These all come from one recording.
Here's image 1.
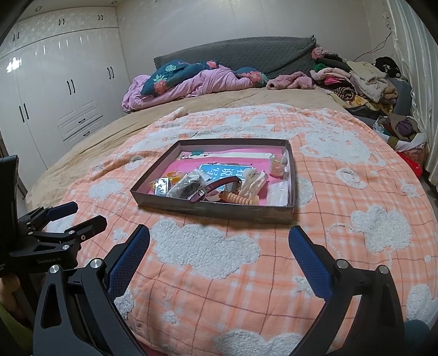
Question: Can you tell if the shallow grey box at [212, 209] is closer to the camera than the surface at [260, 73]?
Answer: yes

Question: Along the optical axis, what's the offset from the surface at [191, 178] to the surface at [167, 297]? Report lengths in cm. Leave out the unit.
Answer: -12.5

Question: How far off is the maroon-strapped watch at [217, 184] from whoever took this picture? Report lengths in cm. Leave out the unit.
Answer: 28.9

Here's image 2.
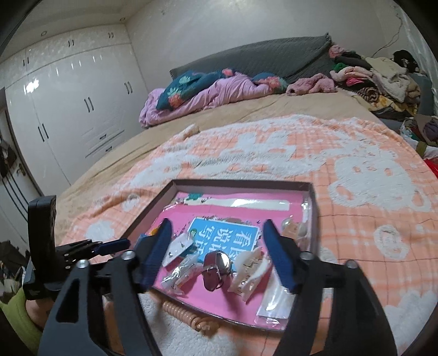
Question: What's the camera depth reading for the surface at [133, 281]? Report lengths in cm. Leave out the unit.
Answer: 6.3

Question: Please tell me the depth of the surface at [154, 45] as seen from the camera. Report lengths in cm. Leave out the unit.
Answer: 193.8

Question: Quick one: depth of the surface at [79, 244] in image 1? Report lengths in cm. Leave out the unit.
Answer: 11.4

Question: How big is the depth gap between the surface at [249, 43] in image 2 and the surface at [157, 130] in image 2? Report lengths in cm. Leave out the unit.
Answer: 22.3

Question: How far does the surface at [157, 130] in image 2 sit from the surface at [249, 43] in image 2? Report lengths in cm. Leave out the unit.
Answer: 157.6

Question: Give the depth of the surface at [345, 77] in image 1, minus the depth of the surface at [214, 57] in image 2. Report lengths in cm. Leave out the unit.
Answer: -67.6

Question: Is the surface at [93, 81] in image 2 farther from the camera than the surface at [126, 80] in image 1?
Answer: no

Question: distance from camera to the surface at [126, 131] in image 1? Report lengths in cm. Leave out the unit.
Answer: 89.8

